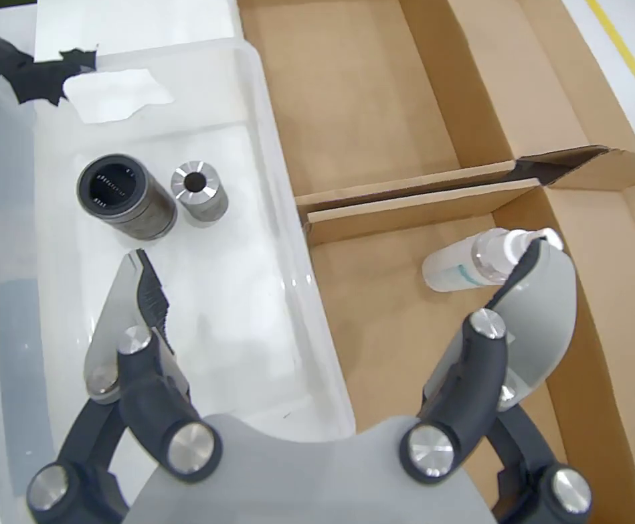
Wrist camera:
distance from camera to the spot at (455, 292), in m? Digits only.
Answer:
0.312
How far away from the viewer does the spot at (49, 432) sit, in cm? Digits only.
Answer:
25.6
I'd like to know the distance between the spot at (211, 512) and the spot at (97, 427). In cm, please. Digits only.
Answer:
4.7
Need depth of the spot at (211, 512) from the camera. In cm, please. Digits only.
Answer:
5.5
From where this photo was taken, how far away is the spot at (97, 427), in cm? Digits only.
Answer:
8.3
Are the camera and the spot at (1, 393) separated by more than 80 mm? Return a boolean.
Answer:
True
